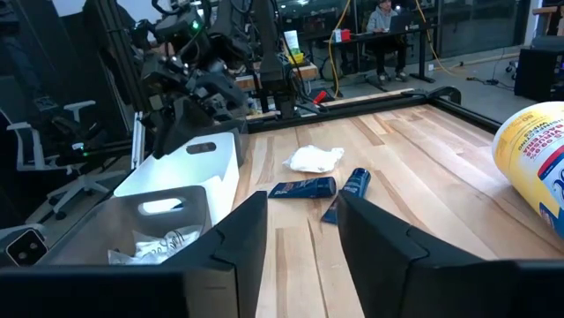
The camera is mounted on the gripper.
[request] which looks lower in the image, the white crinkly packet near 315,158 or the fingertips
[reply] the fingertips
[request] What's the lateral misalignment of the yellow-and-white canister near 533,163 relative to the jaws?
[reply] 23.9 cm to the right
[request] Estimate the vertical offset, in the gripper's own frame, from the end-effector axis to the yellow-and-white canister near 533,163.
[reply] 4.7 cm down
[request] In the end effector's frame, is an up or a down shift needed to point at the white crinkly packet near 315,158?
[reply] down
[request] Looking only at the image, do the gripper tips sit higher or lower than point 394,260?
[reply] higher
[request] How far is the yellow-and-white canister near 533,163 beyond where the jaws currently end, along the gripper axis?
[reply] 16.8 cm
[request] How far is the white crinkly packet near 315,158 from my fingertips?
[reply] 40.5 cm
